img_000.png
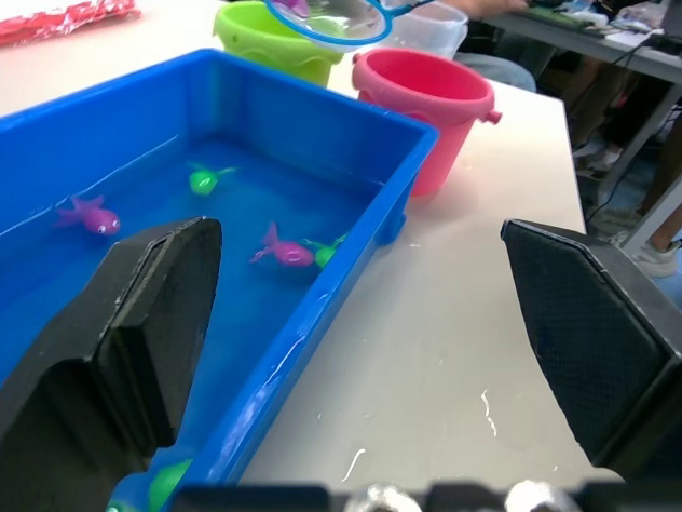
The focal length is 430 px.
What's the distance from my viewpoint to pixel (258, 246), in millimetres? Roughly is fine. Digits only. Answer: 260
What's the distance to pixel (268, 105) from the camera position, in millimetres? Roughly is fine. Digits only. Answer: 311
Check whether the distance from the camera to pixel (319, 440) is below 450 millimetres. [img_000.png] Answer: Yes.
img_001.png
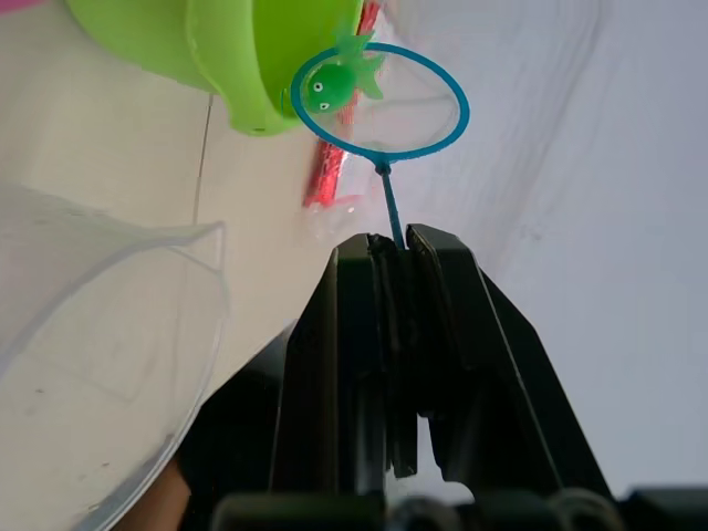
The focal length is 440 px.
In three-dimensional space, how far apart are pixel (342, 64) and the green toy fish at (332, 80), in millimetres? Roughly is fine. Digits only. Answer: 10
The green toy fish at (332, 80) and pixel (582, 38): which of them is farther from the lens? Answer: pixel (582, 38)
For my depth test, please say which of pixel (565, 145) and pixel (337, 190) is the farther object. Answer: pixel (565, 145)
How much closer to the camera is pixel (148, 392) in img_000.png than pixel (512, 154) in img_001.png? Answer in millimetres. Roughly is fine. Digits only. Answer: 592
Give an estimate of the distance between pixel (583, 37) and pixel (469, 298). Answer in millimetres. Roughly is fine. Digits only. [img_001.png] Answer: 688
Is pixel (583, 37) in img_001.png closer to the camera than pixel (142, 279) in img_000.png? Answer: No.
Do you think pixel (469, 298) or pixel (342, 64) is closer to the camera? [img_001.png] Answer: pixel (469, 298)
